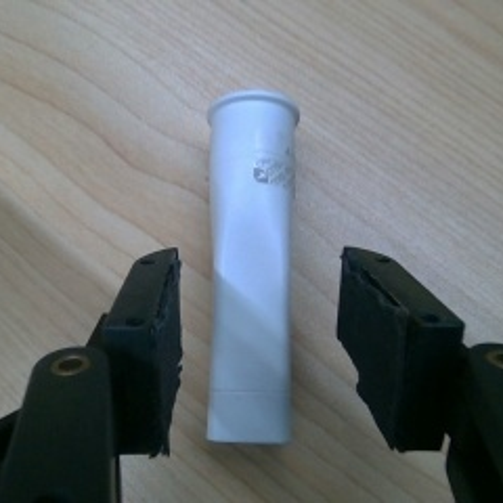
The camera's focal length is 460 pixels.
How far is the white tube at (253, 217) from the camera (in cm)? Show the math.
True span ≈ 8.7 cm
Endpoints: (253, 91), (253, 441)
Span in the image = 441 - 91 = 350 px
Depth = focal length × true span / span in the image = 460 × 8.7 / 350 = 11.4 cm
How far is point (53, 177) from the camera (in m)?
0.14
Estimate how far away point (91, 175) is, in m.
0.14
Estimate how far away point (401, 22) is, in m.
0.15
